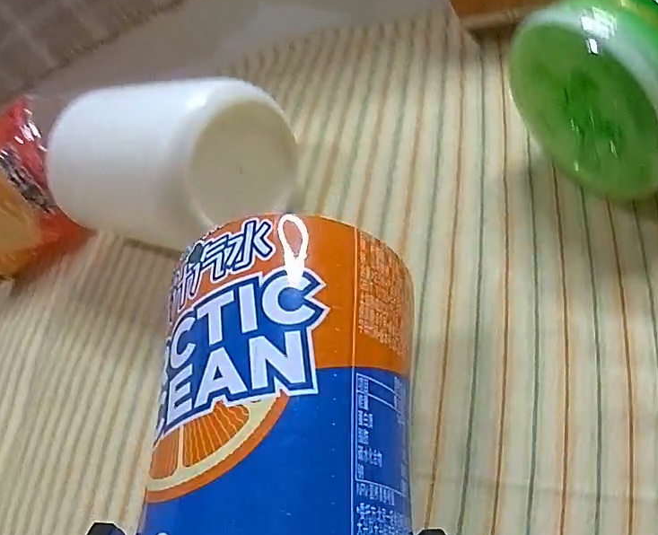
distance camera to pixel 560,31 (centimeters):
14.5
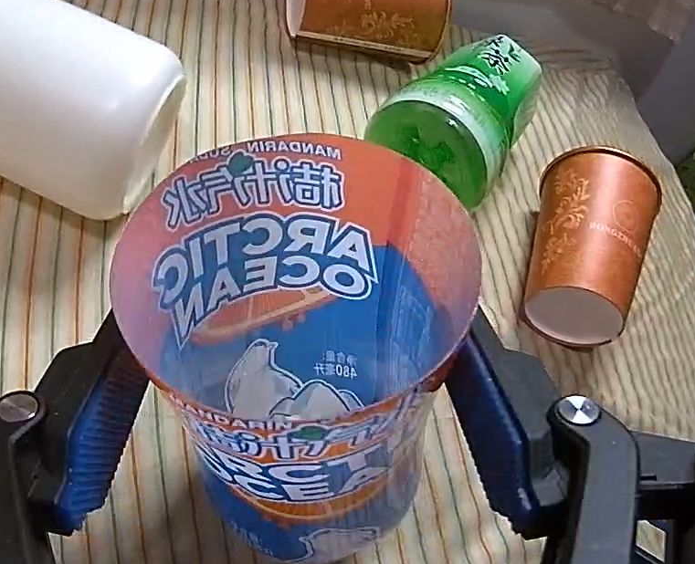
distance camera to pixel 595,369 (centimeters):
28.6
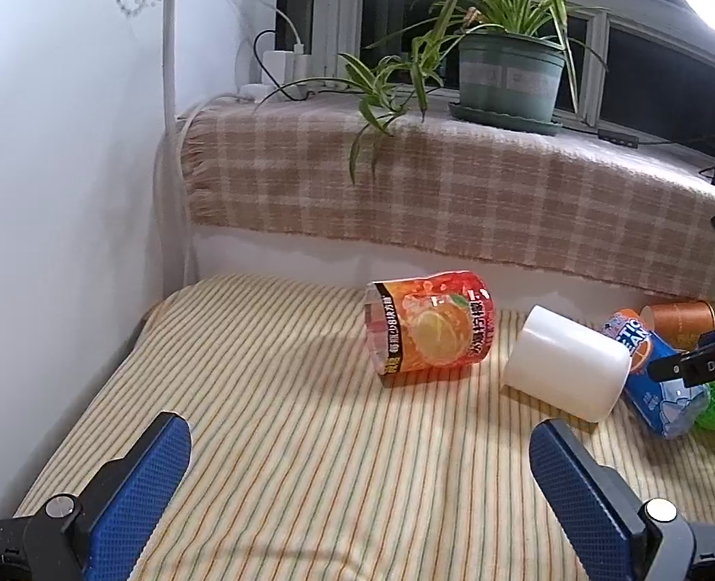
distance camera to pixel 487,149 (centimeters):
38.3
